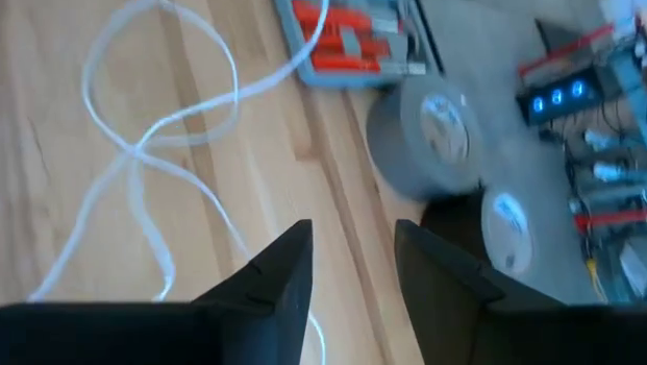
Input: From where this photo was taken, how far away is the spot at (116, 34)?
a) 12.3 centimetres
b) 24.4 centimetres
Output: b) 24.4 centimetres
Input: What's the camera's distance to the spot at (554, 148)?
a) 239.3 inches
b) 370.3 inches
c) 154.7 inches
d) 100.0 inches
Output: d) 100.0 inches
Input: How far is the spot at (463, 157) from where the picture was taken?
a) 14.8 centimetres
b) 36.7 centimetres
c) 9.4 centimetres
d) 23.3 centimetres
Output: b) 36.7 centimetres
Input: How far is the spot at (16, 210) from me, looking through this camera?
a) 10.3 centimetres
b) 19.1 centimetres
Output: b) 19.1 centimetres
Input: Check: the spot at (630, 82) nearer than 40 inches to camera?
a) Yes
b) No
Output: b) No
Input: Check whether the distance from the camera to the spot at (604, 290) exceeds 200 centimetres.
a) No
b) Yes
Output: b) Yes
